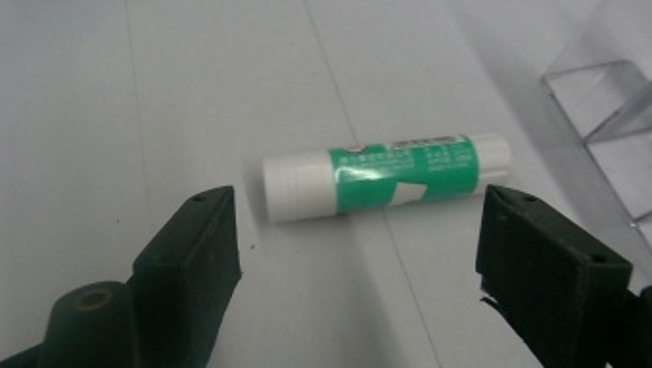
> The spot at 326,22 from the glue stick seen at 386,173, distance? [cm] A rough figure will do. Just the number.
11
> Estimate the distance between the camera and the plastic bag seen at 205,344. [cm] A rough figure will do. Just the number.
no plastic bag visible
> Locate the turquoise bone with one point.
turquoise bone not visible
